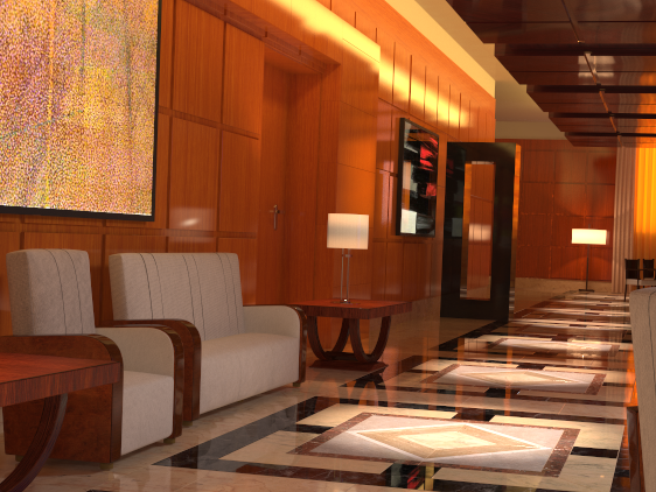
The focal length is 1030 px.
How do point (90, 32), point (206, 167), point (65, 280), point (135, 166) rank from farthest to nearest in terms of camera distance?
point (206, 167)
point (135, 166)
point (90, 32)
point (65, 280)

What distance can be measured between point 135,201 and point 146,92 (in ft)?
2.25

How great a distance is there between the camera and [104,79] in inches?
242

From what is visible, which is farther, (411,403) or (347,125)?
(347,125)

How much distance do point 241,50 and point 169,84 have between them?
1.22 m

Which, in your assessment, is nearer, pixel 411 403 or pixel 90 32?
pixel 90 32

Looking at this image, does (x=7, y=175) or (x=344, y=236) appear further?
(x=344, y=236)

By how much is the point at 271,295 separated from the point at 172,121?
316 centimetres

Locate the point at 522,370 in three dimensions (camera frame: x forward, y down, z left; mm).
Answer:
(8748, 1068, -1665)

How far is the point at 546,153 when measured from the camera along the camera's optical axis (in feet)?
83.7

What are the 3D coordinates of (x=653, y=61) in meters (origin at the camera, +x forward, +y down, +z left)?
(11.78, -2.16, -3.78)

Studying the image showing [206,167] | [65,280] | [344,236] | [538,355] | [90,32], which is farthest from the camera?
[538,355]

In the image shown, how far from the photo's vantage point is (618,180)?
24.8 metres

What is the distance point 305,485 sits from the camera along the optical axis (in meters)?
4.48

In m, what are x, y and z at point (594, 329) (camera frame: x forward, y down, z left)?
(13.34, 1.10, -3.51)

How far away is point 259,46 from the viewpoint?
8.45m

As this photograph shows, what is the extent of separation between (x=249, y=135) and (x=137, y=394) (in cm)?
384

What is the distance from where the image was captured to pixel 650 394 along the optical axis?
9.93 ft

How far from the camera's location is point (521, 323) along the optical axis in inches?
549

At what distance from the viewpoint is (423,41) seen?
13815mm

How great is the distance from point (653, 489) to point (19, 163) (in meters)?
3.64

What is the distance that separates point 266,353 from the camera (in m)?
6.71

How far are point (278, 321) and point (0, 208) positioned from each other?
2.52 meters
